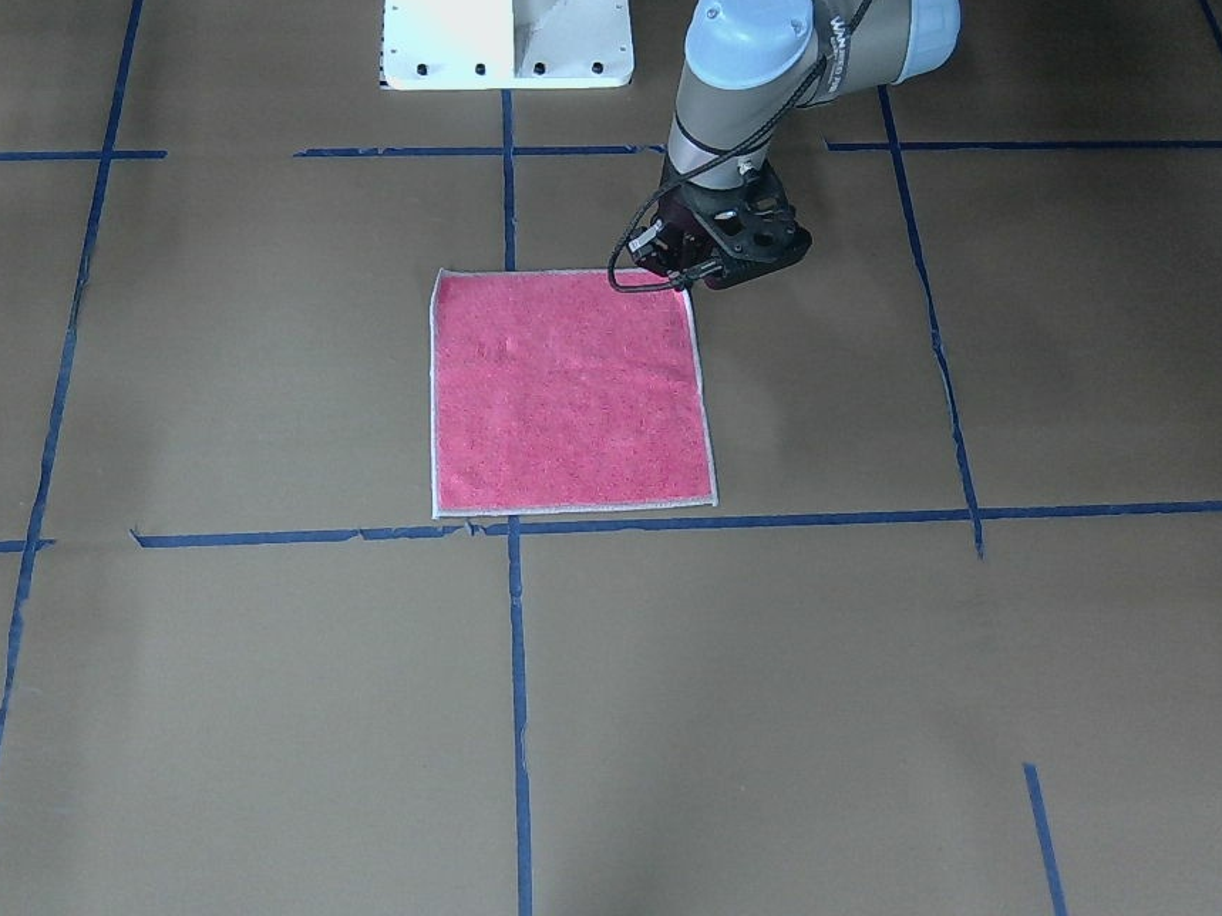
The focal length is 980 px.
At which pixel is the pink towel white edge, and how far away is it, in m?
(554, 391), 0.886 m
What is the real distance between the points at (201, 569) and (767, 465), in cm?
48.9
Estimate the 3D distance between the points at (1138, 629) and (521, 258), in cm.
63.0
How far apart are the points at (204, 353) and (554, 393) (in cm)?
31.9
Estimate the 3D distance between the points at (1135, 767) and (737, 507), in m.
0.371
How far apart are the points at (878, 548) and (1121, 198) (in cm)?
48.2
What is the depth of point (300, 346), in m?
0.896
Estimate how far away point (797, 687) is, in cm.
79.0
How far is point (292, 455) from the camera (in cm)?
85.2
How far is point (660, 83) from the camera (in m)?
1.034
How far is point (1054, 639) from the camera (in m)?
0.815
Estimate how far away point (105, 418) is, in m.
0.858
